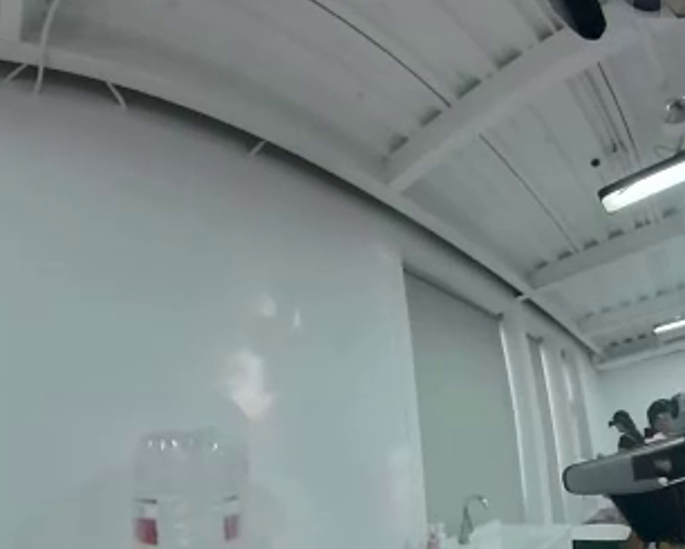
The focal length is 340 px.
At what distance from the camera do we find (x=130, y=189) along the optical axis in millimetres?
1294

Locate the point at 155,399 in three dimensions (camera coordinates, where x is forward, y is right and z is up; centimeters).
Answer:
(95.5, -60.3, -36.2)

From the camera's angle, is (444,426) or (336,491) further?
(444,426)

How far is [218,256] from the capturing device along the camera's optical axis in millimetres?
1391

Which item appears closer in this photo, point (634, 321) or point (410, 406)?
point (410, 406)

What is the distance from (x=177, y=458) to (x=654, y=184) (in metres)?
2.799

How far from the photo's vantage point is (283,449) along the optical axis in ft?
3.662

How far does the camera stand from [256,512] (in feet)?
3.028

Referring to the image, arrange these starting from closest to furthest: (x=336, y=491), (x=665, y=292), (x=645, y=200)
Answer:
(x=336, y=491), (x=645, y=200), (x=665, y=292)

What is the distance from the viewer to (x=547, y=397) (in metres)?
3.643

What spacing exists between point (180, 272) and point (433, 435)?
1724 mm

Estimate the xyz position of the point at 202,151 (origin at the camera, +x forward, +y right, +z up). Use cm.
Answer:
(163.7, -65.7, 61.2)

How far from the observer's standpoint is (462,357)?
8.635ft

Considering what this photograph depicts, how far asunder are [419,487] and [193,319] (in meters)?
1.316

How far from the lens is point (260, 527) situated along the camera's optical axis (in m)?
0.899

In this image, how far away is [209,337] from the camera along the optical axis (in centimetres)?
118.7

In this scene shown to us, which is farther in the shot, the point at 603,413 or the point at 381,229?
the point at 603,413

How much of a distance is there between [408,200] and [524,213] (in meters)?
1.209

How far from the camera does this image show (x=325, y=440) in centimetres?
124.9

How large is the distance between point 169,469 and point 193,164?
1352 millimetres

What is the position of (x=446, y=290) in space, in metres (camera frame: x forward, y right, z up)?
(2.989, 0.923, -0.113)

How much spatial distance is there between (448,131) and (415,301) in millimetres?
1215

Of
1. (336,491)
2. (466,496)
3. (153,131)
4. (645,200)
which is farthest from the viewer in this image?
(645,200)
